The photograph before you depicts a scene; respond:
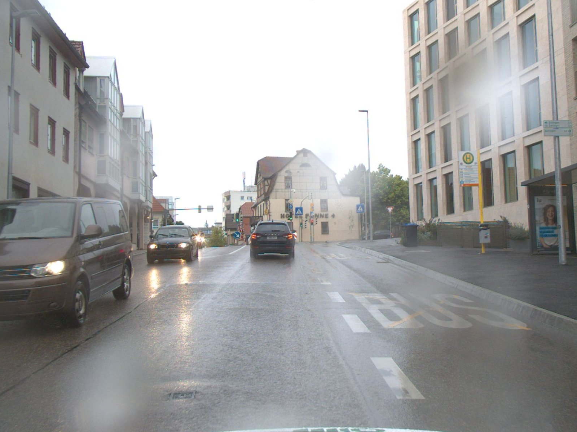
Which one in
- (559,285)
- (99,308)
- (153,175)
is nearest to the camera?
(99,308)

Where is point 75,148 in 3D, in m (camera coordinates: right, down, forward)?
(-9.75, -2.93, 27.03)

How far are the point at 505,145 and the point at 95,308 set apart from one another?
34.4 meters

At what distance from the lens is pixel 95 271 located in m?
9.34

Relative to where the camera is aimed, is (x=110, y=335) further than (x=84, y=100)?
No

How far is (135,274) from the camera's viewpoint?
12.4 meters

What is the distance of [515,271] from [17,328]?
1093 cm

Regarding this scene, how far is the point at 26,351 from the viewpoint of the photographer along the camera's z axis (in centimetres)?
821

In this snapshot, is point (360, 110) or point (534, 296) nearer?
point (534, 296)

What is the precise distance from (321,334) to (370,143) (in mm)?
45685

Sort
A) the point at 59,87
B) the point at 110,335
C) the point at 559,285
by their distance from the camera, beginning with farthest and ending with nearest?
the point at 59,87 → the point at 559,285 → the point at 110,335

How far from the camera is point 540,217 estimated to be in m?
19.9

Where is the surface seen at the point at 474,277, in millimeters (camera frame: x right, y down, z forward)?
(4403, 1374, 13630)

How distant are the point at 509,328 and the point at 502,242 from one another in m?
22.6

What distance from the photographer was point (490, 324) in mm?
8351

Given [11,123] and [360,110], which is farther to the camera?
[360,110]

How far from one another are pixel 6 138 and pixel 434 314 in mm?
15657

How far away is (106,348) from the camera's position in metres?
7.12

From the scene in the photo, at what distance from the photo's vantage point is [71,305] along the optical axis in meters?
8.73

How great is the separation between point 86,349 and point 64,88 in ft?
68.4

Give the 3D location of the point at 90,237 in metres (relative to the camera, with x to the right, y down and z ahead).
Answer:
(-3.10, 0.31, 9.25)

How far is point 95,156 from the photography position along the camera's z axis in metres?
30.4

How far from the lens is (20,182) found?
20.3 meters
